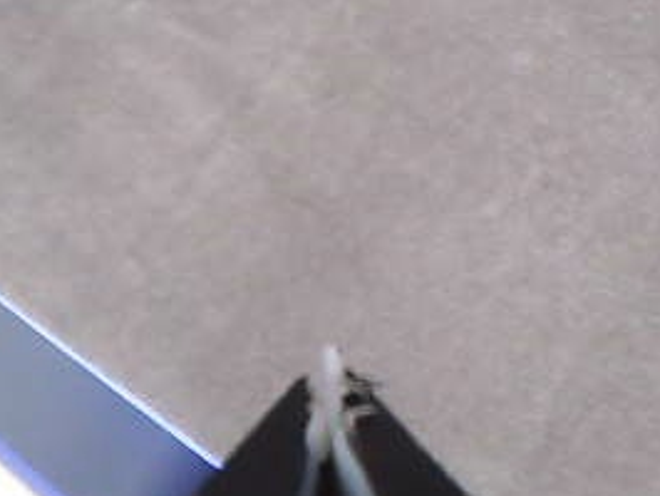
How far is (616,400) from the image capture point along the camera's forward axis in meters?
0.318

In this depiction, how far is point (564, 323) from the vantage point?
32.9 centimetres

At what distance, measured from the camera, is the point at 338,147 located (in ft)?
1.216

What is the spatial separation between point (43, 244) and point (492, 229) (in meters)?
0.161

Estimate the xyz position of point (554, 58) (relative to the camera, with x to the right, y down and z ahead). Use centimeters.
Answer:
(7.2, -6.1, 35.4)

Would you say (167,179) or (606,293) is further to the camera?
(167,179)

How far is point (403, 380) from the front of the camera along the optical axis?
340 mm

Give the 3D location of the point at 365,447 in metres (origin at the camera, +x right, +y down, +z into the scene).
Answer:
(0.004, 0.019, 0.110)

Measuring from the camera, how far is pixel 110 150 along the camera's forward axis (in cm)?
40.0

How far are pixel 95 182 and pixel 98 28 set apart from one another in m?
0.063

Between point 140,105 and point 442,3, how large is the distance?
4.51 inches

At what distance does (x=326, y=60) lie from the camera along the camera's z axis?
382mm

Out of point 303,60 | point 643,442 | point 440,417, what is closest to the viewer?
point 643,442

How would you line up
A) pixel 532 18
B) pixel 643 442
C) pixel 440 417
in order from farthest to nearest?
pixel 532 18 → pixel 440 417 → pixel 643 442

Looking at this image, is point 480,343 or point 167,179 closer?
point 480,343

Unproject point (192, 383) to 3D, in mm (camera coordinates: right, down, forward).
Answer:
(-44, 43, 363)

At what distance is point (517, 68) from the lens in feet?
1.173

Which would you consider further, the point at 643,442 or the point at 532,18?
the point at 532,18

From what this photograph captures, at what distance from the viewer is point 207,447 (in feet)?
1.163

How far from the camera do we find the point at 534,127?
35.0cm

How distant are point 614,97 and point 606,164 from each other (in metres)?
0.022

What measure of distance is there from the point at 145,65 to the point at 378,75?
90 millimetres

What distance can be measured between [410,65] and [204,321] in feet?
0.357
